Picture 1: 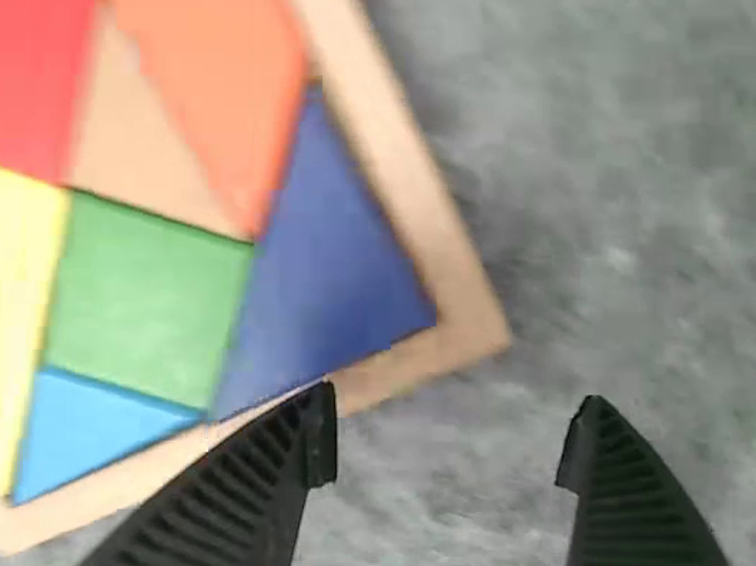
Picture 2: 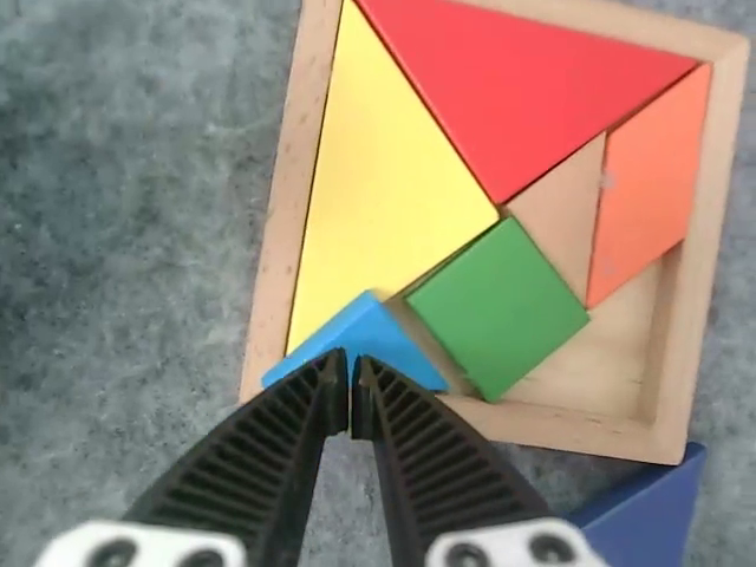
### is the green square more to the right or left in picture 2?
right

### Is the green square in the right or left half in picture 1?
left

